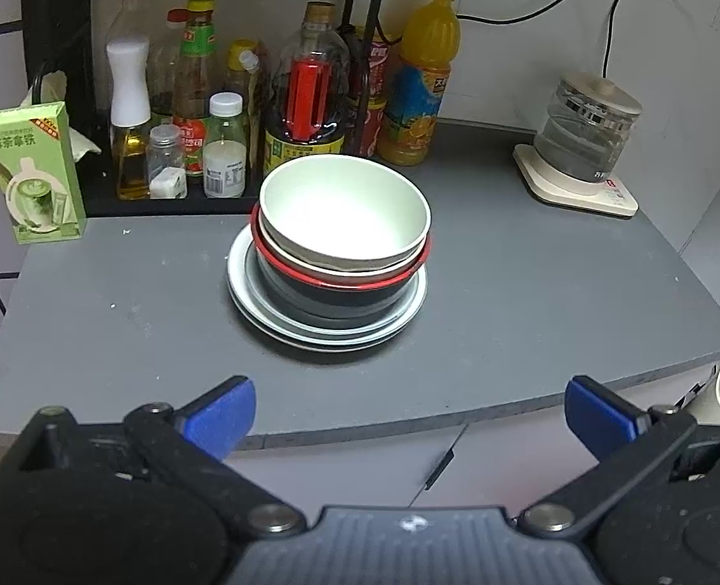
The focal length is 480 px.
Of the grey counter at (x=545, y=288) and the white bowl at (x=345, y=209), the camera is farther from the grey counter.
Relative to the camera, the red-rimmed black bowl at (x=335, y=291) sits at a depth of 0.394 metres.
Of the orange juice bottle at (x=424, y=78) and the green carton at (x=34, y=174), the camera is closer to the green carton.
